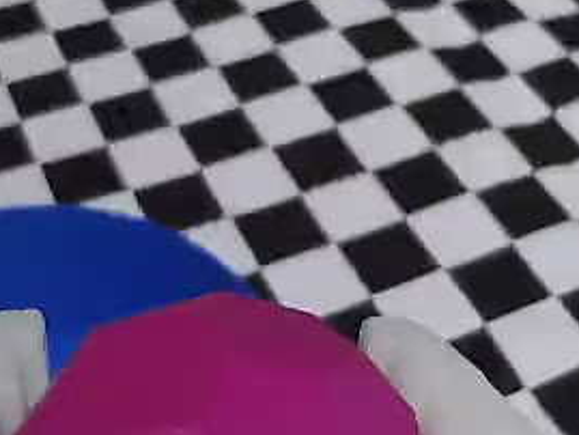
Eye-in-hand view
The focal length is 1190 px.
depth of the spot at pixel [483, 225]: 309mm
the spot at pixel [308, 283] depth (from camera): 295mm
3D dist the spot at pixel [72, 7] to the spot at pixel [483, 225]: 160mm
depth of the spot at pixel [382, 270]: 298mm
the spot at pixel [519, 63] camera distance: 360mm
